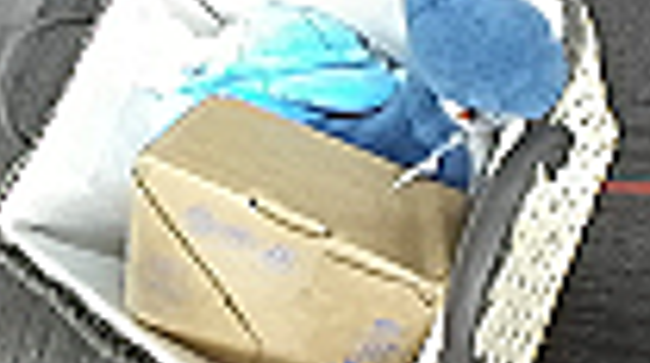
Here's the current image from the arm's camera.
Prompt: From where this photo was taken, how far away is pixel (78, 147)? (in centimetres)
Response: 47.5 cm

Prompt: How far is pixel (321, 21) from me, looking through this camera? (in centimetres)
Response: 40.2 cm

Prompt: Can you tell me which is farther away, pixel (378, 153) or pixel (240, 272)?
Response: pixel (378, 153)

